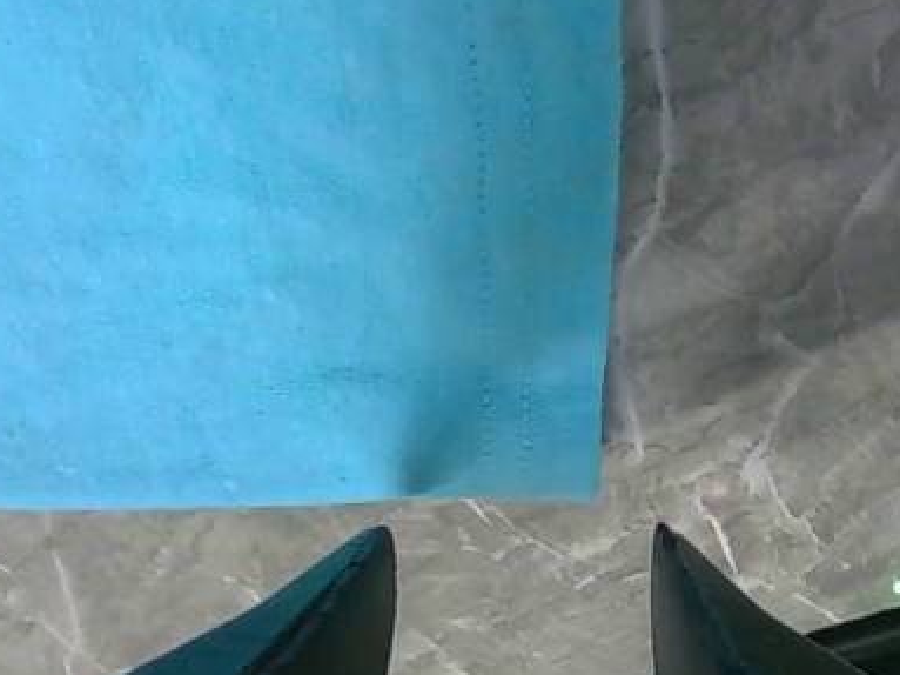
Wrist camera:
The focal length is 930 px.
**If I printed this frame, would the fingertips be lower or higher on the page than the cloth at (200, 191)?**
lower

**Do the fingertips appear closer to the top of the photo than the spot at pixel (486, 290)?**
no

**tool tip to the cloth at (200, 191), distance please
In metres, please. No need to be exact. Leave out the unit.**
0.07

